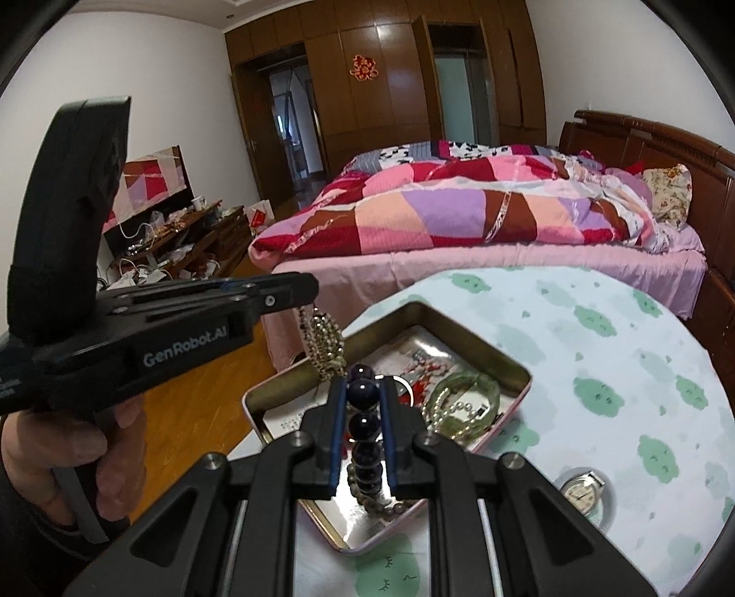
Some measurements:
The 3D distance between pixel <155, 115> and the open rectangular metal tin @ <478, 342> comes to 2529 millimetres.
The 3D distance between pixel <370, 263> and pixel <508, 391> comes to 614 millimetres.
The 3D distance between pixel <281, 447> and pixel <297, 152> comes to 4847 millimetres.
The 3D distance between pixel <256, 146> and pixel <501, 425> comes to 3677 millimetres.
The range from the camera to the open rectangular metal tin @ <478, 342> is 242 millimetres.
